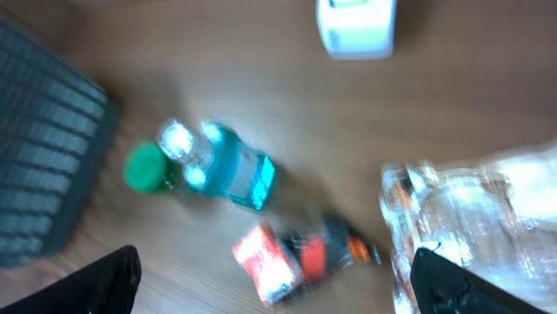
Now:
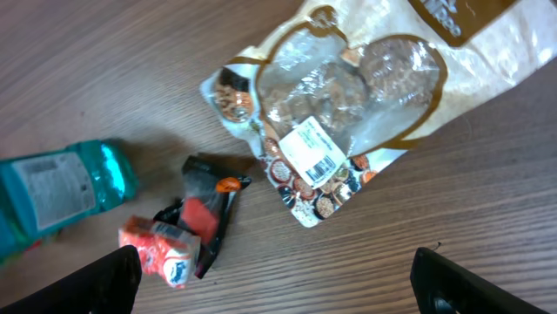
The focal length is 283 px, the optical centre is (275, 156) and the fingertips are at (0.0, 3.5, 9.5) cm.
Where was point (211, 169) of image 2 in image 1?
[348, 228]
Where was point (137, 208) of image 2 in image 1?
[259, 218]
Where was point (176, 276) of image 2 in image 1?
[274, 293]
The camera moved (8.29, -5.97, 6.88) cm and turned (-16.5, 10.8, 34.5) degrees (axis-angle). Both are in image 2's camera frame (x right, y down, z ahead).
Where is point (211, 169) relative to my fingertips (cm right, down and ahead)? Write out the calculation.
In image 1: (348, 228)
Lens distortion: small
Corrected for the turn = (348, 228) rotated by (16.5, -10.8, -34.5) degrees = (298, 113)
Shift in x = 298 - 211 = 87 px
Pixels from centre = 298 - 275 = 23 px
Depth = (focal length * move right - pixels from centre * move ahead) / shift = (283 * 8.29 - 23 * 6.88) / 87 = (2346.07 - 158.24) / 87 = 2187.83 / 87 = 25.1 cm
Right of the camera = (x - centre x) * depth / focal length = (211 - 275) * 25.1 / 283 = -5.7 cm
Down from the camera = (y - centre y) * depth / focal length = (169 - 156) * 25.1 / 283 = 1.2 cm
From the fingertips = (right, down, depth) - fingertips = (-5.7, 1.2, 25.1) - (0.0, 3.5, 9.5) = (-5.7, -2.3, 15.6) cm
Would the fingertips close on that exact spot? no
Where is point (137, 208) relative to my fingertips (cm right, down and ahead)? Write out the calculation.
In image 1: (259, 218)
Lens distortion: small
Corrected for the turn = (259, 218) rotated by (16.5, -10.8, -34.5) degrees = (223, 154)
Shift in x = 223 - 137 = 86 px
Pixels from centre = 223 - 275 = -52 px
Depth = (focal length * move right - pixels from centre * move ahead) / shift = (283 * 8.29 - (-52) * 6.88) / 86 = (2346.07 - (-357.76)) / 86 = 2703.83 / 86 = 31.4 cm
Right of the camera = (x - centre x) * depth / focal length = (137 - 275) * 31.4 / 283 = -15.3 cm
Down from the camera = (y - centre y) * depth / focal length = (208 - 156) * 31.4 / 283 = 5.8 cm
From the fingertips = (right, down, depth) - fingertips = (-15.3, 5.8, 31.4) - (0.0, 3.5, 9.5) = (-15.3, 2.3, 21.9) cm
Would the fingertips close on that exact spot? no
